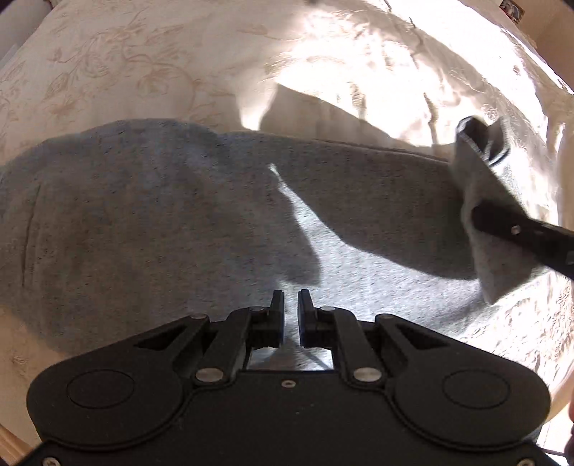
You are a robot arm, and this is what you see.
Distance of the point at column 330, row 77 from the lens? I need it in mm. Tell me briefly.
Looks like 296 mm.
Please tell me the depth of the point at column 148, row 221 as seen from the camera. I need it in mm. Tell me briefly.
188 mm or so.
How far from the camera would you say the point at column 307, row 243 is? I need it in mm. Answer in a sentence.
It's 205 mm away.
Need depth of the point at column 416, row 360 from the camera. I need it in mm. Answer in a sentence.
I'd estimate 62 mm.
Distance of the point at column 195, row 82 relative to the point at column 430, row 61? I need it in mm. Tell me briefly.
Looks like 395 mm.
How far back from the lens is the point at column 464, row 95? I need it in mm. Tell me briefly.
349 mm, roughly.
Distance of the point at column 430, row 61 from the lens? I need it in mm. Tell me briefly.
Depth: 356 mm.
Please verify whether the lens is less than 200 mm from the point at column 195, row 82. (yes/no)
no
